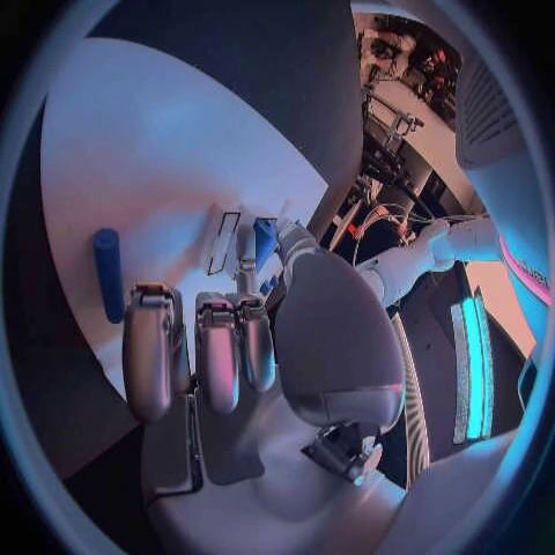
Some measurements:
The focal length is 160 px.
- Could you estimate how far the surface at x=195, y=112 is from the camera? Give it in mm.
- 61 mm
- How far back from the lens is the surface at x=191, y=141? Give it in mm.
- 70 mm
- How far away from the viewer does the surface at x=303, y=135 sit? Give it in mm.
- 148 mm
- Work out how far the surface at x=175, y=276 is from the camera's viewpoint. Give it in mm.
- 118 mm
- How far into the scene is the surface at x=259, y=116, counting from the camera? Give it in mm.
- 93 mm
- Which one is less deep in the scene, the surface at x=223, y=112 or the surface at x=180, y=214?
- the surface at x=223, y=112
